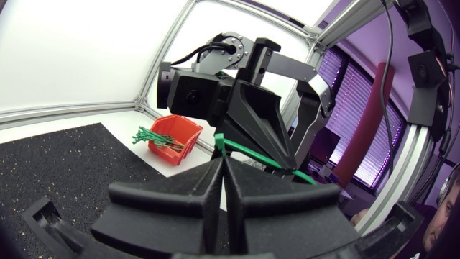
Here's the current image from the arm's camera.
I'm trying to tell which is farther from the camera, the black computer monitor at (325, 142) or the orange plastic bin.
The black computer monitor is the farther one.
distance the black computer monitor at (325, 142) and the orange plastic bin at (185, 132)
Straight line: 166.6 centimetres.
